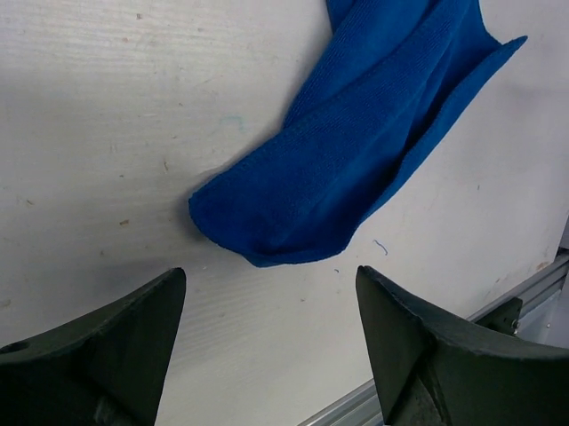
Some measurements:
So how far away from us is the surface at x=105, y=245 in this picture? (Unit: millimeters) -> Roughly 144 millimetres.
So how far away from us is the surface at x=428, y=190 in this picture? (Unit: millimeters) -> Roughly 273 millimetres.
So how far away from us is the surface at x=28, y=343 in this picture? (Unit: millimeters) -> Roughly 76 millimetres.
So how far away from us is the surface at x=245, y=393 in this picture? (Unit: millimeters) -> Roughly 220 millimetres.
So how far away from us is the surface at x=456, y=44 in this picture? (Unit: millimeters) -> Roughly 225 millimetres.
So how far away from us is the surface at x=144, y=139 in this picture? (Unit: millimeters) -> Roughly 141 millimetres.
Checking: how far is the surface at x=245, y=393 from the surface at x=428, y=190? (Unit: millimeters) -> Somewhere around 199 millimetres.
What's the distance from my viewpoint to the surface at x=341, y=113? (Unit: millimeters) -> 172 millimetres from the camera.
